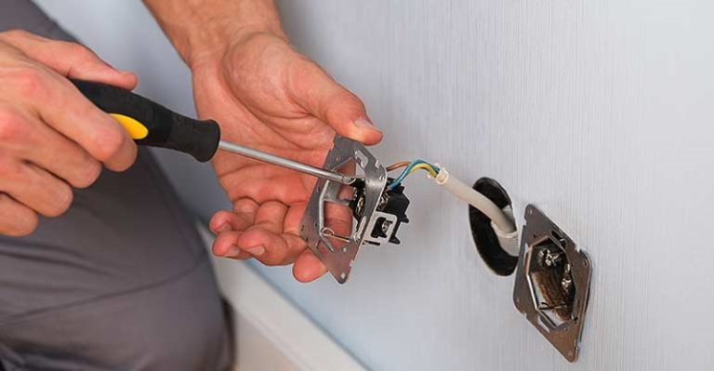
Work out how far the metal mounting bracket at (552,283) is from the camera's viewpoint. Reply in plain English. Around 0.835 m.
Would you mind estimating how wide the electrical wire at (467,196) is? Reply in plain English. I'd put it at 0.008 m.
The blue wire at (407,171) — depth? Reply in plain English. About 0.832 m from the camera.
width of the metal screwdriver shaft? Reply in plain English. About 0.005 m across.
Using depth, how far is the electrical wire at (467,196) from the blue wire at (407,171)? Reply in plain English. About 0.037 m, straight-line.
